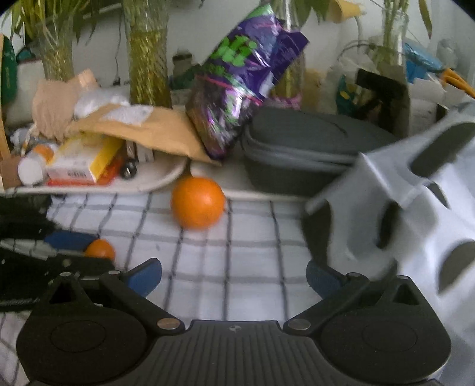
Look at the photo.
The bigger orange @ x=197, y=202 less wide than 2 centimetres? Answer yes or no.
No
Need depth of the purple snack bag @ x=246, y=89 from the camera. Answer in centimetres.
I'd say 24.3 centimetres.
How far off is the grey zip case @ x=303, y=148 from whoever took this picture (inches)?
It's 7.7 inches away.
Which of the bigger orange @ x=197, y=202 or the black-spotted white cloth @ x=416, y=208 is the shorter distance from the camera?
the black-spotted white cloth
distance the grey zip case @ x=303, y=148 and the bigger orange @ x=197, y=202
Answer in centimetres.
About 10.7 centimetres, straight-line.
